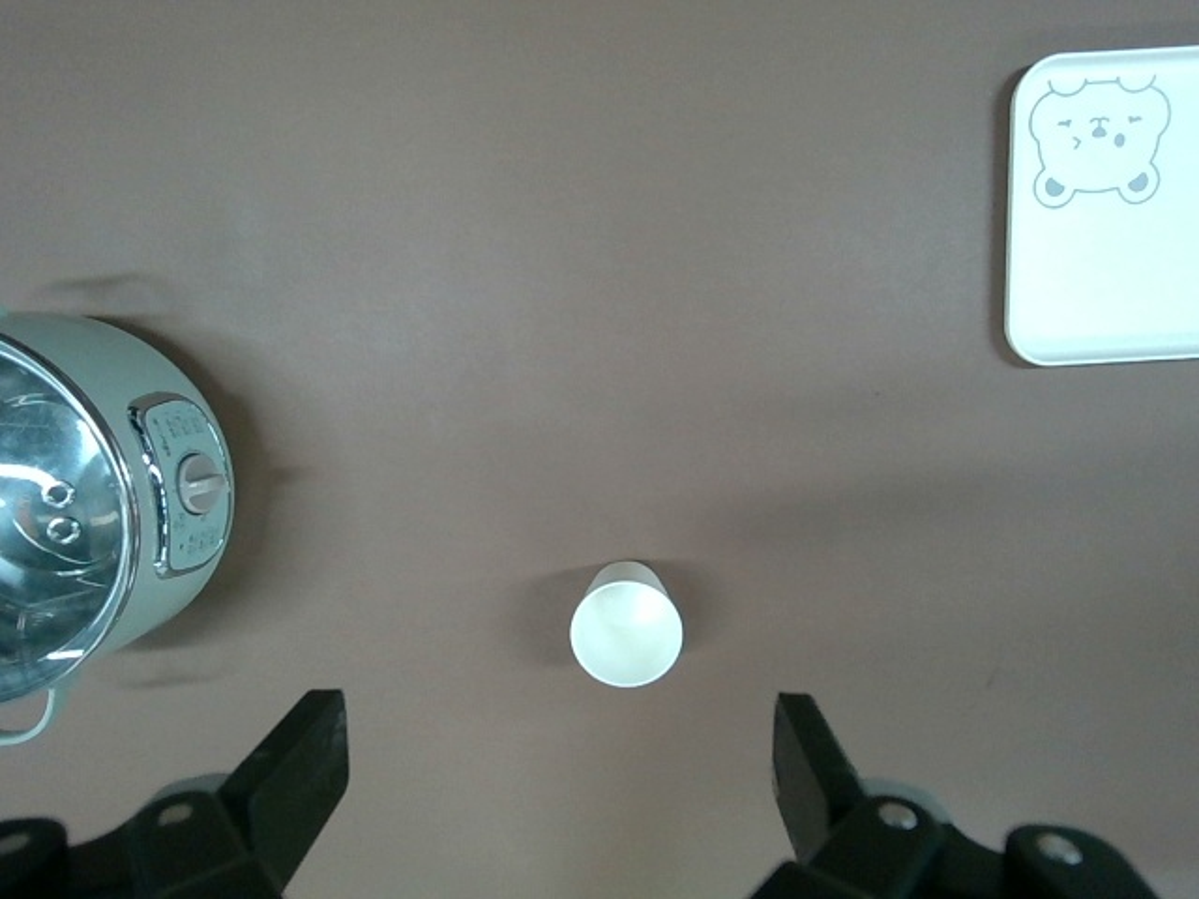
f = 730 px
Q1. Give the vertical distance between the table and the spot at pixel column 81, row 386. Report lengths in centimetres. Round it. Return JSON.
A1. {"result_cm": 12}

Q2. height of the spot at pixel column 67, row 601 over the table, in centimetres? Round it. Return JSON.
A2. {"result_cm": 10}

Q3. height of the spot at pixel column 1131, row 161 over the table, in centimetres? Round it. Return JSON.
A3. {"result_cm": 0}

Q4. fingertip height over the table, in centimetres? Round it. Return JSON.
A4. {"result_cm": 40}

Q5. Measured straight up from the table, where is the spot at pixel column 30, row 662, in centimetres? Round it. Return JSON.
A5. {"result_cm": 12}

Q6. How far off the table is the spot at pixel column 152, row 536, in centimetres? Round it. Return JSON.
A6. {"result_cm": 12}

